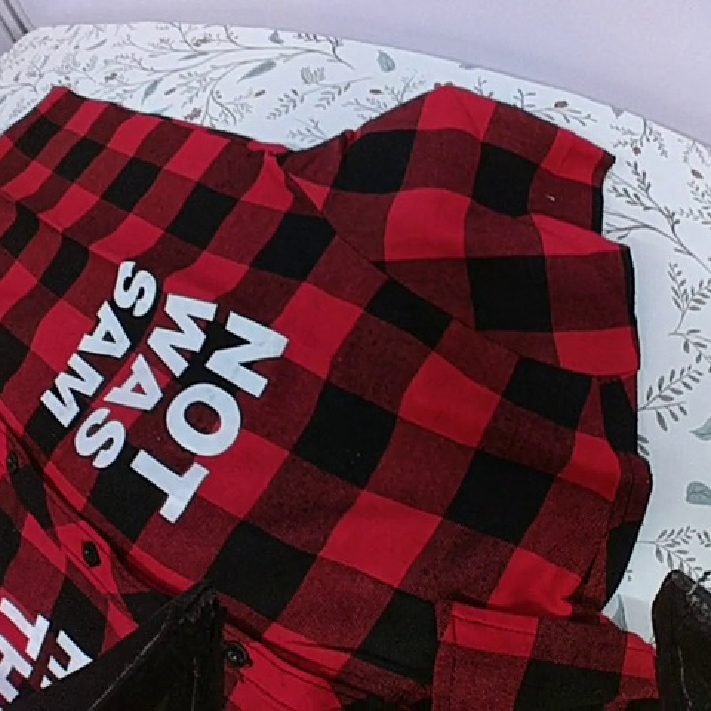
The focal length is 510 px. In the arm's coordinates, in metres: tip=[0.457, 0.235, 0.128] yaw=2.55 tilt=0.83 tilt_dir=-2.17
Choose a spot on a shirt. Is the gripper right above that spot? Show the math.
Shirt: pixel (230, 396)
Spot straight below the gripper: (439, 579)
Error right in the image ≈ -0.095 m
Error up in the image ≈ 0.081 m
Image right, in the arm's axes = (cos(yaw), sin(yaw)) = (cos(2.55), sin(2.55)) = (-0.830, 0.558)
Image up, in the arm's axes = (-sin(yaw), cos(yaw)) = (-0.558, -0.830)
Move = error right * image right + error up * image up = -0.095 * (-0.830, 0.558) + 0.081 * (-0.558, -0.830) = (0.034, -0.120) m
New position = tip + move = (0.457, 0.235) + (0.034, -0.120) = (0.491, 0.115) m
Length of the move = sqrt(0.034^2 + (-0.120)^2) = 0.125 m
Lined up (within 0.02 m)? 0.125 >= 0.02, so no
